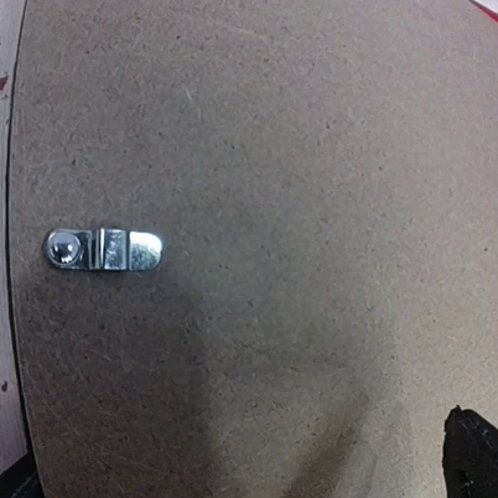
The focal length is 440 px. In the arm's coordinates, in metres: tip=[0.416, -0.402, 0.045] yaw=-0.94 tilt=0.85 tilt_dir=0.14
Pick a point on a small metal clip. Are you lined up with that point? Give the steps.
Small metal clip: at (103, 249)
Where the gripper would land if lowered vertically: (239, 431)
Offset right in the image ≈ -0.037 m
Offset up in the image ≈ 0.047 m
Image right, in the arm's axes = (cos(yaw), sin(yaw)) = (cos(-0.94), sin(-0.94)) = (0.590, -0.808)
Image up, in the arm's axes = (-sin(yaw), cos(yaw)) = (0.808, 0.590)
Move = offset right * image right + offset up * image up = -0.037 * (0.590, -0.808) + 0.047 * (0.808, 0.590) = (0.016, 0.058) m
Target = tip + move = (0.416, -0.402) + (0.016, 0.058) = (0.432, -0.344) m
Length of the move = sqrt(0.016^2 + 0.058^2) = 0.060 m
Lined up (within 0.02 m)? 0.060 >= 0.02, so no
